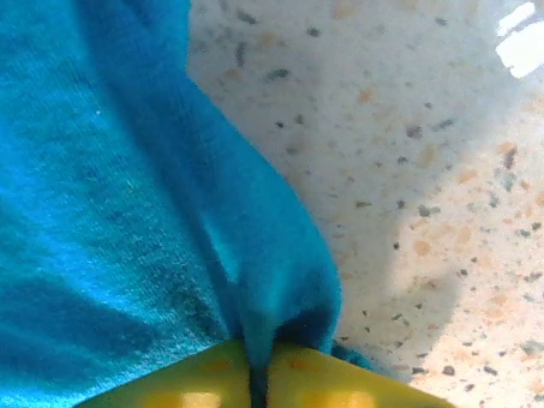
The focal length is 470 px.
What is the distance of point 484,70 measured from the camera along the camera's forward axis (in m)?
0.062

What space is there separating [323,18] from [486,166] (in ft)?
0.106

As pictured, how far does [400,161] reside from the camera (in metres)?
0.070

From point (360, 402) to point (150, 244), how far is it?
41 mm

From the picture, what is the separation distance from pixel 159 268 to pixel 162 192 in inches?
0.59

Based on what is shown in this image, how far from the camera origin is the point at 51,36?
0.202 ft

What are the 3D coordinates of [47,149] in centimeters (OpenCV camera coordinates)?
(-3.4, -0.8, 7.0)

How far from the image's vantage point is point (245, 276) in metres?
0.079

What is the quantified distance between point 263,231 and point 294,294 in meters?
0.014

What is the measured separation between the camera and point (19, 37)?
0.203 ft

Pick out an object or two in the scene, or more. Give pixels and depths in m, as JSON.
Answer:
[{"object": "t-shirt", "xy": [22, 137], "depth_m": 0.070}]

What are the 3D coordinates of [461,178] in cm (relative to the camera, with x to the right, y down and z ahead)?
(2.8, -0.4, 7.1)

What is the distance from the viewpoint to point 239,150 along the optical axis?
6.9 cm

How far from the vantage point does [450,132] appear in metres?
0.067

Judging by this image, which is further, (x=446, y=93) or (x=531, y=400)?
(x=531, y=400)

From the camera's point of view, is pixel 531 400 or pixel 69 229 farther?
pixel 531 400

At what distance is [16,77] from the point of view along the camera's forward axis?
0.065m

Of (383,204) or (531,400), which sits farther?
(531,400)
